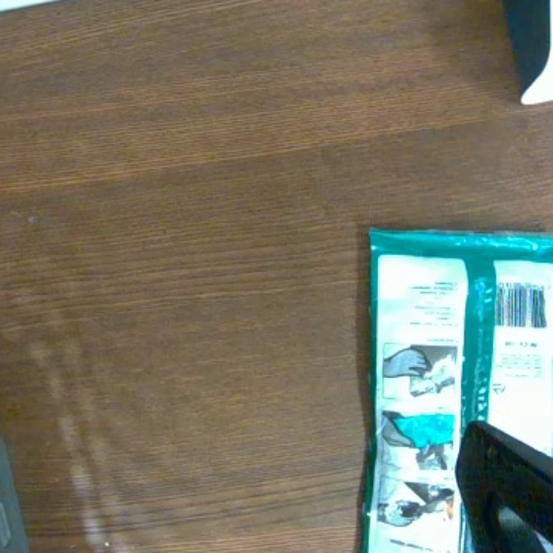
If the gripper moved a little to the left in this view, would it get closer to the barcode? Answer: no
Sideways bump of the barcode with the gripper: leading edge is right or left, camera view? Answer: right
